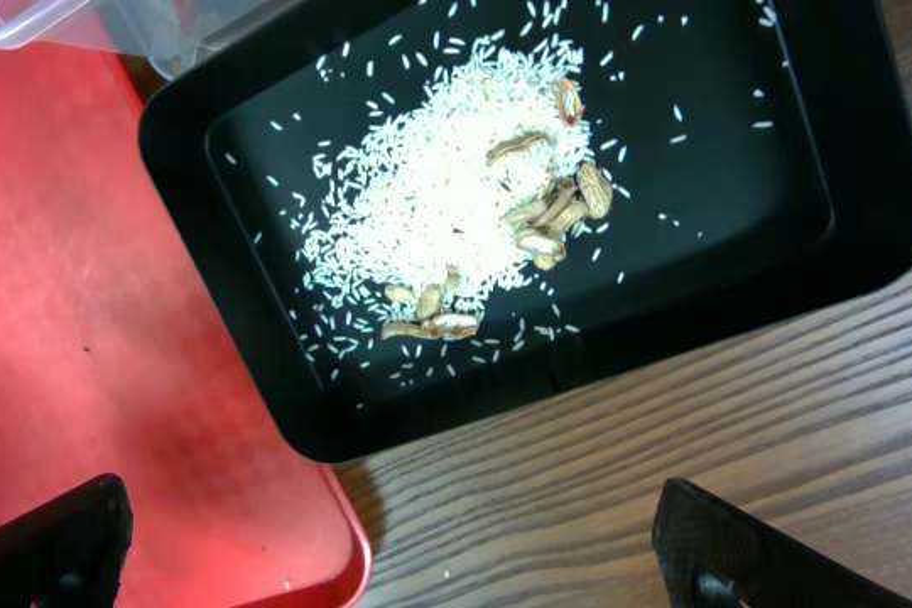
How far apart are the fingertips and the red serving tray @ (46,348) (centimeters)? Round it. About 31 cm
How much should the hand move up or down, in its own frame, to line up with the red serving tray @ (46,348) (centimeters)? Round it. Down 9 cm
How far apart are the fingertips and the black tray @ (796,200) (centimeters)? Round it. About 23 cm
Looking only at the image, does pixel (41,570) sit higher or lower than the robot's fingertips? Lower
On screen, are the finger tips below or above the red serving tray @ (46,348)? Below
